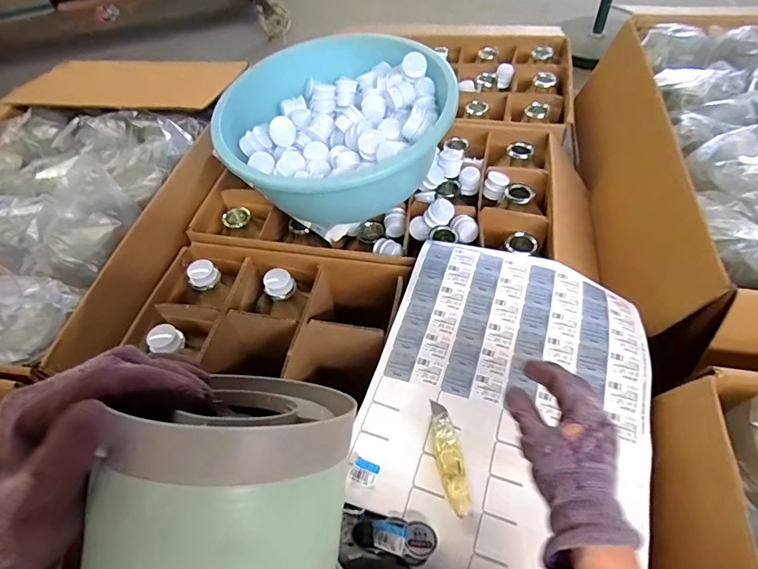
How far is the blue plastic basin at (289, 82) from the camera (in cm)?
72.8
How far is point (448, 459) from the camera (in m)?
0.468
